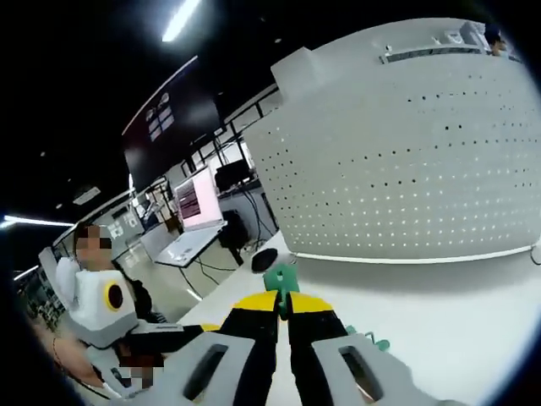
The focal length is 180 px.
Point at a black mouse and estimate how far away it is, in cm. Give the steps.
Pixel: (262, 261)
Edges: (252, 269), (276, 250)
Size in pixels = sqrt((276 - 252)^2 + (269 - 250)^2) = 31 px
Physical size ≈ 9.6 cm
Distance from the camera = focal length * physical size / size in pixels = 180 * 9.6 / 31 = 55.7 cm
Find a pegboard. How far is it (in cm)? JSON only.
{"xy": [408, 160], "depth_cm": 22.5}
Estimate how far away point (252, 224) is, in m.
2.647
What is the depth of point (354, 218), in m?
0.338
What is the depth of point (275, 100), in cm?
349.1
